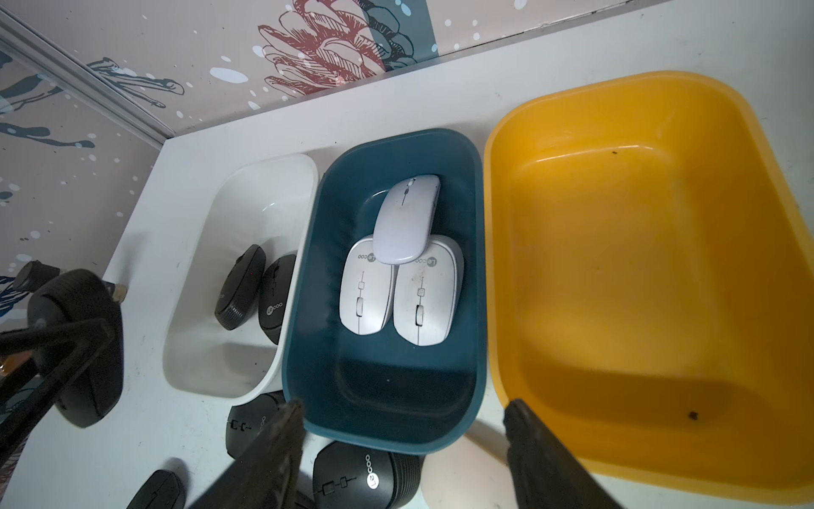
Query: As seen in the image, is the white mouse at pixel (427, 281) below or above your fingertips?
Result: Above.
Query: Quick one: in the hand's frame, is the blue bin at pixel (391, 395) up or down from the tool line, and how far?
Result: 136 mm down.
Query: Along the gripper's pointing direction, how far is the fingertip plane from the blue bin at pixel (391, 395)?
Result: 114 mm.
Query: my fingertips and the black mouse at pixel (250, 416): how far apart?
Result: 254 mm.
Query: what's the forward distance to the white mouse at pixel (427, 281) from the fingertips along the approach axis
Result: 153 mm.
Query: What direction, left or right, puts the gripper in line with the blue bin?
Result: Left.
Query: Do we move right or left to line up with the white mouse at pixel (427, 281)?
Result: Right.
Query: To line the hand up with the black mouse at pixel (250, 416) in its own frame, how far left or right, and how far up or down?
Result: 151 mm to the left, then 168 mm down.
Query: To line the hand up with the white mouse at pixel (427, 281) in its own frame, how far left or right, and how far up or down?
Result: 19 mm to the right, then 48 mm down.
